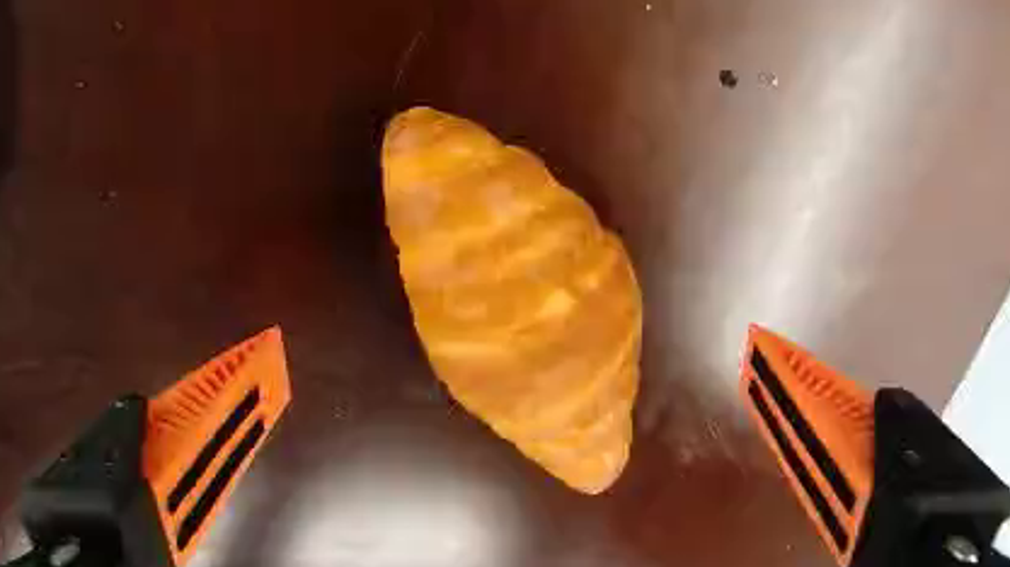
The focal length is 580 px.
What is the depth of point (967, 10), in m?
0.195
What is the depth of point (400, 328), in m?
0.199
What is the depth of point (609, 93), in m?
0.186
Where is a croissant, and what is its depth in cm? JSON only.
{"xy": [521, 289], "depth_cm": 15.5}
